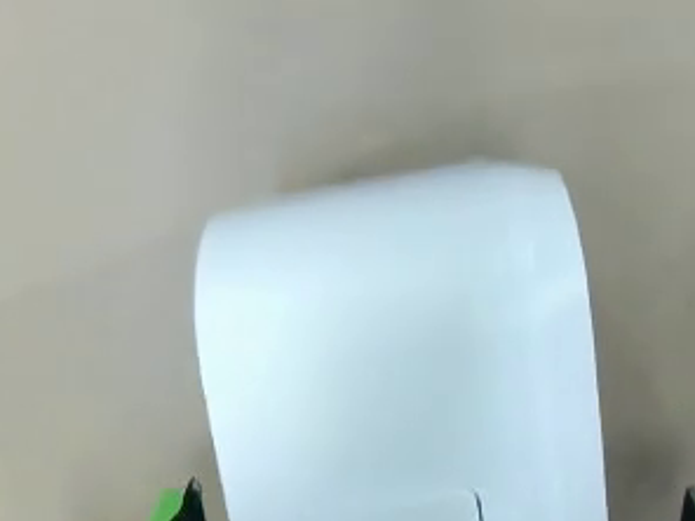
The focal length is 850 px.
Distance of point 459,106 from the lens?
0.162 m
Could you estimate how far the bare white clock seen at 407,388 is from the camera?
0.098 m
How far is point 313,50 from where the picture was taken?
0.163 m
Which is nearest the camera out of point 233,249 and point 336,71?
Point 233,249
